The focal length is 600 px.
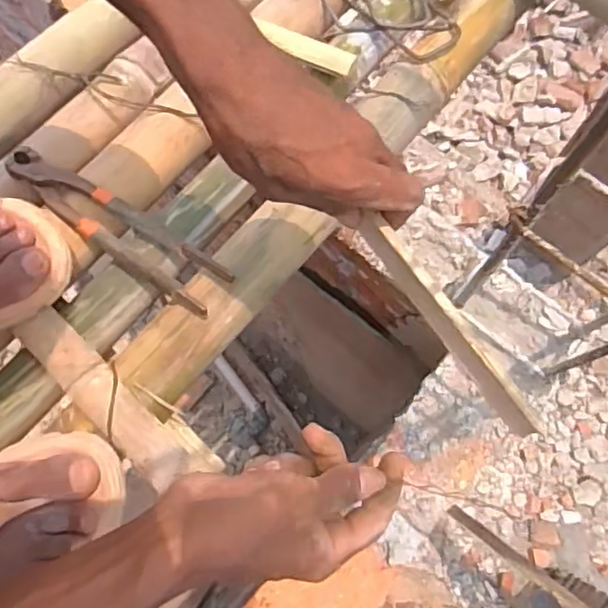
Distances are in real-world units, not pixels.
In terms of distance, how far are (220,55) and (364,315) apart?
54.5 centimetres

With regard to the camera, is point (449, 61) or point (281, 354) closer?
point (449, 61)

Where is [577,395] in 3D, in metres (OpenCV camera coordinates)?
(1.071, 0.356, 2.317)

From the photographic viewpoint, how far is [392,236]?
351 millimetres

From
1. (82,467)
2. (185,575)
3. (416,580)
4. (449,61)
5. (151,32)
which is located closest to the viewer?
(151,32)

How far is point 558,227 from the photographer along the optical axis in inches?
86.46

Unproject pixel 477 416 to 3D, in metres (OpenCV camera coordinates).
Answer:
(0.158, 0.101, 0.542)

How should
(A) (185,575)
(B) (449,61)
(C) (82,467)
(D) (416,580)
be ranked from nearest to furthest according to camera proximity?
(A) (185,575) < (C) (82,467) < (B) (449,61) < (D) (416,580)

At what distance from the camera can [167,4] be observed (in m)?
0.268

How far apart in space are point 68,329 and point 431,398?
31.8 centimetres

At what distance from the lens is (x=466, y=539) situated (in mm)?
2223

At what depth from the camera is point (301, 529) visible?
348mm

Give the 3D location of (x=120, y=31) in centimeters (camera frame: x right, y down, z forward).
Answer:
(-17.8, -26.5, 57.0)

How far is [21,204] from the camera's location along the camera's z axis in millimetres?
489

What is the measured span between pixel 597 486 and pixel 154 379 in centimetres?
223.0

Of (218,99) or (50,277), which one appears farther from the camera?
(50,277)

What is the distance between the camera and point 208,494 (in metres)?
0.353

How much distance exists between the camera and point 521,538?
2.197 m

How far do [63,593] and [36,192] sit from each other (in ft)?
1.065

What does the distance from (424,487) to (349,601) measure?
0.109 meters

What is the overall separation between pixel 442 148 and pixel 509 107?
0.373 m

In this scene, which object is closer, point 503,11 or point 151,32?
point 151,32

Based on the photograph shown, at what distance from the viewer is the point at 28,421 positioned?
50.7cm
